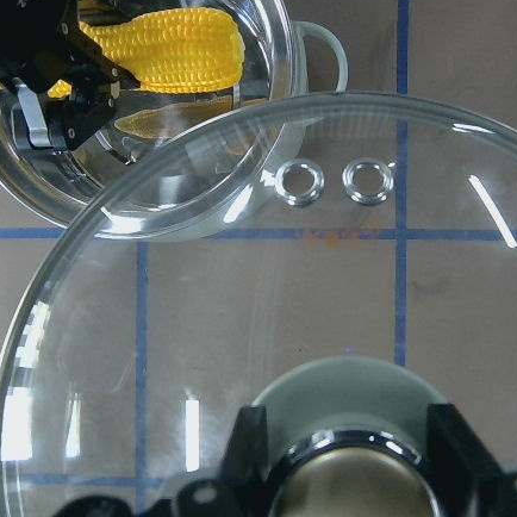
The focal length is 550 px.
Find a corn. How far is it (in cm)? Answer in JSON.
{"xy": [179, 51], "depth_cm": 33.9}
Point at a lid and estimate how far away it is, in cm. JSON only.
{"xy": [412, 234], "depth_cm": 49.5}
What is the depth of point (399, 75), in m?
0.51
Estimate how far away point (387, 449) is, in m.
0.13
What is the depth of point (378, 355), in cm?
50.3
